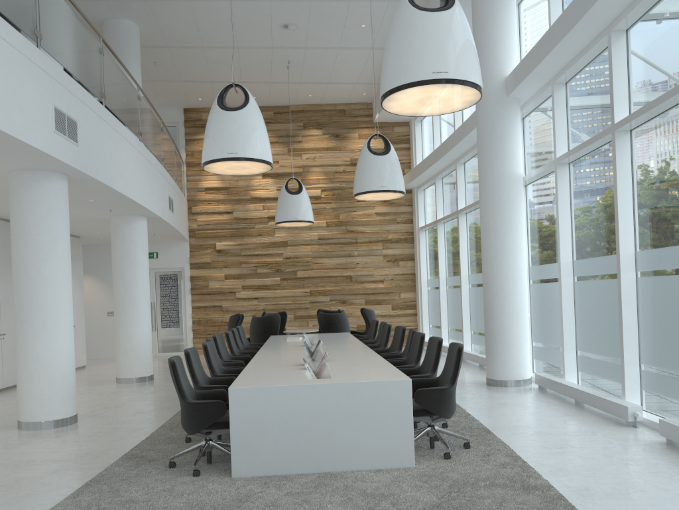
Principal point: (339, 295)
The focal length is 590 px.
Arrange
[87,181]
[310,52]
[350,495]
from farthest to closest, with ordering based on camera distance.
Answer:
[310,52]
[87,181]
[350,495]

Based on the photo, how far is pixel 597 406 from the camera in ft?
21.7

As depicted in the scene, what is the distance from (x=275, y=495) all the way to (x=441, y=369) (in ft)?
23.3

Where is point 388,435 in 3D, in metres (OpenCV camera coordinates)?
(0.41, 1.15, 4.84)

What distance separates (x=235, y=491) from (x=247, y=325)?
11.8m

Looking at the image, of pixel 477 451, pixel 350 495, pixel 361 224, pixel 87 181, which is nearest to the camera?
pixel 350 495

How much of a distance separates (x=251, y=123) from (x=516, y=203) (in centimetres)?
410

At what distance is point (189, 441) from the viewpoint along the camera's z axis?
600 cm

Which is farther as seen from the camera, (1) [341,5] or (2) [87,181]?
(1) [341,5]

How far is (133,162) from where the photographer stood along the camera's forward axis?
9.44m

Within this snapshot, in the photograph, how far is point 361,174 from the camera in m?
9.62

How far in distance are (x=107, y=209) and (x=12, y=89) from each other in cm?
461

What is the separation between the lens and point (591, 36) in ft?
22.0

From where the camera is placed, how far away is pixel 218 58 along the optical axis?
41.9ft

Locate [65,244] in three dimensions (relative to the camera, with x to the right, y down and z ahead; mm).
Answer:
(-3377, -630, 7259)

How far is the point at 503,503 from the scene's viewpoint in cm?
396

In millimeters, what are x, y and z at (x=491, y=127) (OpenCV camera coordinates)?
(2263, -2504, 8746)

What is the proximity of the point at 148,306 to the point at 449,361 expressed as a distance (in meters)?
7.26

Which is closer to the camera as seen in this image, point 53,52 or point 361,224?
point 53,52

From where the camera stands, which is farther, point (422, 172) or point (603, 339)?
point (422, 172)

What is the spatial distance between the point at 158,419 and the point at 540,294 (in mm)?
5885

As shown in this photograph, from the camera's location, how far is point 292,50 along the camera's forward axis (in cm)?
1252

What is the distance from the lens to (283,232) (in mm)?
16055
